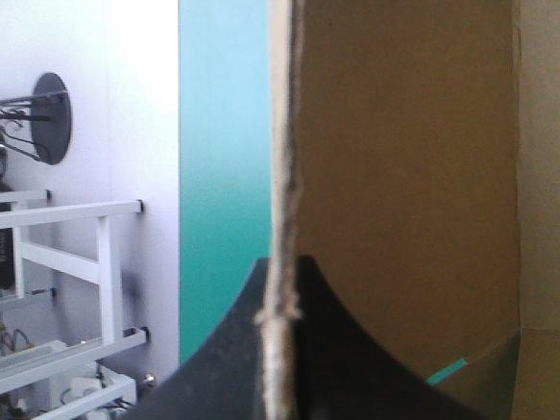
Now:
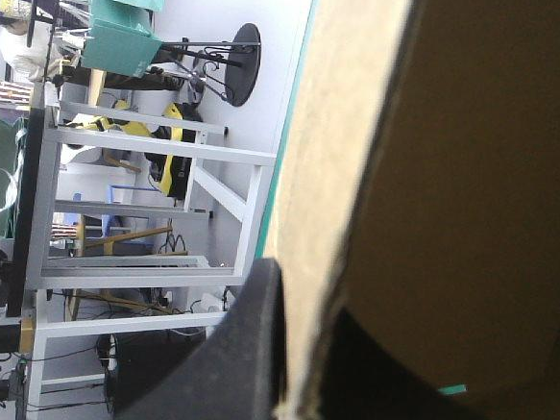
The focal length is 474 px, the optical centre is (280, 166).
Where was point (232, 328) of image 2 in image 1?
on the gripper
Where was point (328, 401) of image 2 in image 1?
on the gripper
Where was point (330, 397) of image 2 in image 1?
on the gripper
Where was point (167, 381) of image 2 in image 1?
on the gripper
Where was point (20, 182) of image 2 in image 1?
out of view
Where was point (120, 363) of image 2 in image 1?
out of view
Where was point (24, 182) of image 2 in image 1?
out of view
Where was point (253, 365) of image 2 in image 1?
on the gripper
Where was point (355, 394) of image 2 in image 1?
on the gripper
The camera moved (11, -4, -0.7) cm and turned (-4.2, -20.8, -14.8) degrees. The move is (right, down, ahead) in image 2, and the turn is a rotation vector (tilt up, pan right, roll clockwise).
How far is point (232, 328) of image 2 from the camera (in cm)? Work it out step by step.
Match in image 1: it moves with the camera, so can't triangulate
Estimated depth ≈ 8.4 cm
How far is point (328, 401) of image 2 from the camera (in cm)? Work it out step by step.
Match in image 1: it moves with the camera, so can't triangulate
Estimated depth ≈ 6.2 cm
